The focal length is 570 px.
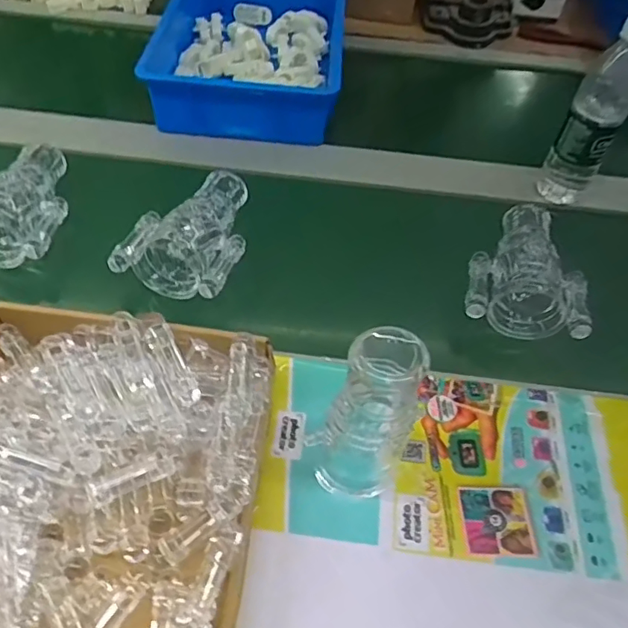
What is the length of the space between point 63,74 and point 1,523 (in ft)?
4.12

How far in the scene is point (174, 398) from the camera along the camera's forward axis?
490mm

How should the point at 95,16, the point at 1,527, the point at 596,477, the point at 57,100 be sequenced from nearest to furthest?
the point at 1,527 → the point at 596,477 → the point at 95,16 → the point at 57,100

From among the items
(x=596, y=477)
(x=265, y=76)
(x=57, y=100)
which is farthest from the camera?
(x=57, y=100)

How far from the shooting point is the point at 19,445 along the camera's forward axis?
0.45 m

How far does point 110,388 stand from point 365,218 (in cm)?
53.8

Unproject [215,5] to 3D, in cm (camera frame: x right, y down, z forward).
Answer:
(-17.4, -53.7, 102.9)

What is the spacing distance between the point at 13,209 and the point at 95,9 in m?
0.65

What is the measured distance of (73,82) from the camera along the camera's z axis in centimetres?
139.2

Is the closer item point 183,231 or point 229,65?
point 183,231

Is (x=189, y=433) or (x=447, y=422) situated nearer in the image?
(x=189, y=433)

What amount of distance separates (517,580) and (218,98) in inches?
27.00

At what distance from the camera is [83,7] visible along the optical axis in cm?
108.6

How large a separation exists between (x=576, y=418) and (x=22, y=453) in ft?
1.69

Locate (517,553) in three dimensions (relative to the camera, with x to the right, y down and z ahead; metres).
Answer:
(0.175, 0.206, 0.484)

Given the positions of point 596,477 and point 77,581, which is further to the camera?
point 596,477

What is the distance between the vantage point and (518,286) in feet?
2.10

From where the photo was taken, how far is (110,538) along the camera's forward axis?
0.45 meters

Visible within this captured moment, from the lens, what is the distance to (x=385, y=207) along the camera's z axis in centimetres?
87.6

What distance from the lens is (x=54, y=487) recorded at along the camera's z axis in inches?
17.93

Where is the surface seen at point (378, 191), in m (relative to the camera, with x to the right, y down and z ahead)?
(0.096, -0.183, 0.876)

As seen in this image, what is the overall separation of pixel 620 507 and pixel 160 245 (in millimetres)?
527

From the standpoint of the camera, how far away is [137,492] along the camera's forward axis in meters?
0.47
